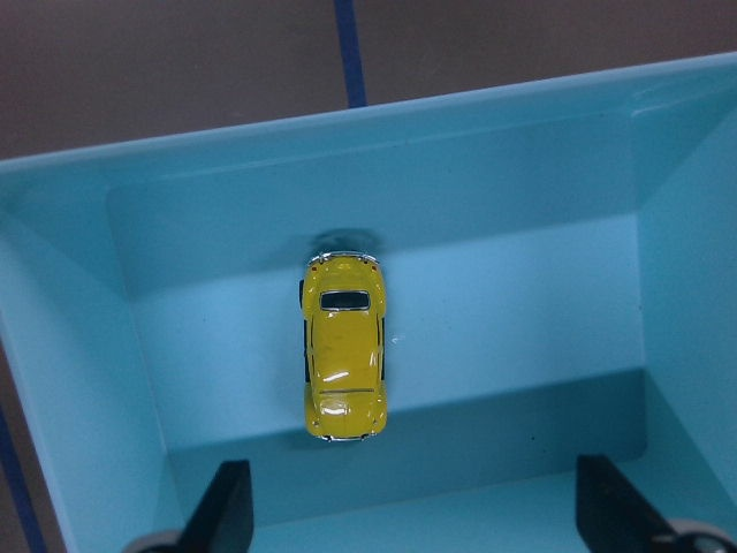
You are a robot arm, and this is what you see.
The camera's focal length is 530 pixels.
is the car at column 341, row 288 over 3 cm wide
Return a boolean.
True
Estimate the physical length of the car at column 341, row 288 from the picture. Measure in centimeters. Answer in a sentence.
The overall length of the car at column 341, row 288 works out to 10.2 cm.
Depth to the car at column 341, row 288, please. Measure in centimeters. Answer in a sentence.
Looking through the camera, the car at column 341, row 288 is about 28.0 cm away.
